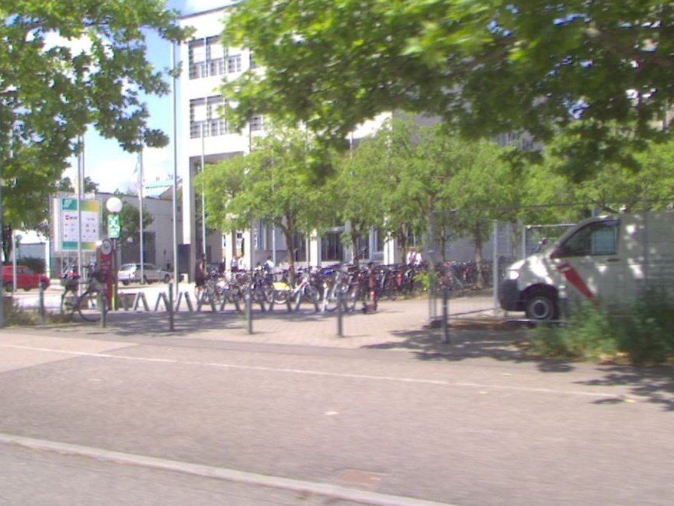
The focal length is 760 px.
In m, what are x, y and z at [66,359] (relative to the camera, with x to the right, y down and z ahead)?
(-3.61, 1.36, 9.89)

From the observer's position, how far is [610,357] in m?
9.31

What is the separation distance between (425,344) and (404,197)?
13.3m

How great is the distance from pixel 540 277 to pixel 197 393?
7804 mm

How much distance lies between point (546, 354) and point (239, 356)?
3901mm

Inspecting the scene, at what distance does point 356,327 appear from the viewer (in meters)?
13.2

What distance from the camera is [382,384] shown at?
801 cm

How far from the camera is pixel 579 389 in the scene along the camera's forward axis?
7.63 m

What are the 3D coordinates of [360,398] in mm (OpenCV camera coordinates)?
(220, 1327, 7260)

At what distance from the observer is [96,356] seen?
33.2 feet

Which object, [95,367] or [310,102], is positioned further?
[310,102]

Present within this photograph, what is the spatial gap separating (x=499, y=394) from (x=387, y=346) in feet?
11.1

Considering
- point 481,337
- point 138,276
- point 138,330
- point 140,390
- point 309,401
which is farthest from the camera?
point 138,276

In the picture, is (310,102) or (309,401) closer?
(309,401)

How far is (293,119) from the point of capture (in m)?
11.3

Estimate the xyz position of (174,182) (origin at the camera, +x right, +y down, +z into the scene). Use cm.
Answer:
(-655, -272, 3022)

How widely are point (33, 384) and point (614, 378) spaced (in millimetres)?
6266

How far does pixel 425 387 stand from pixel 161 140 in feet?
41.1

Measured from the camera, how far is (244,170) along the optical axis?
26.7 meters

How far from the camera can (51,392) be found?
7.71 m

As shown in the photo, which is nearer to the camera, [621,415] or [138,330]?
[621,415]

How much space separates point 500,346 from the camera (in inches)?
413

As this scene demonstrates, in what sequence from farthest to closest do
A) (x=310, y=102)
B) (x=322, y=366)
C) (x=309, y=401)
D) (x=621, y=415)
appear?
(x=310, y=102) → (x=322, y=366) → (x=309, y=401) → (x=621, y=415)
